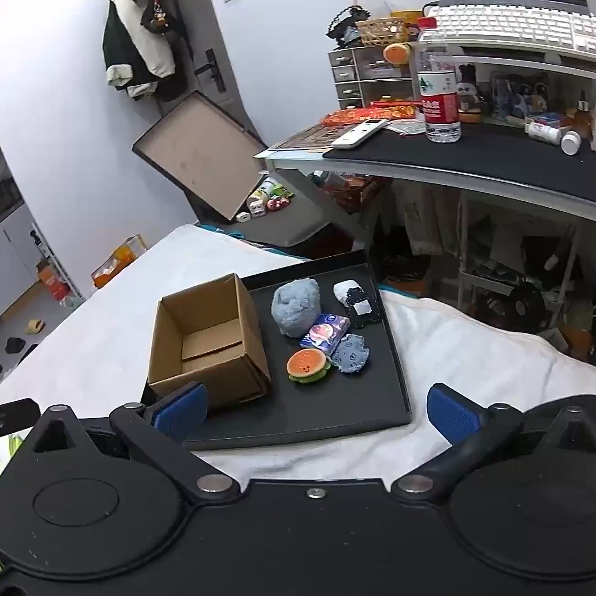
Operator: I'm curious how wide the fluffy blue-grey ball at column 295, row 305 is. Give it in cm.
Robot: It's about 7.9 centimeters across.
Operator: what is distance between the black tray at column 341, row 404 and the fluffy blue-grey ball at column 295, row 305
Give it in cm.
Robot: Around 17.1 centimeters.
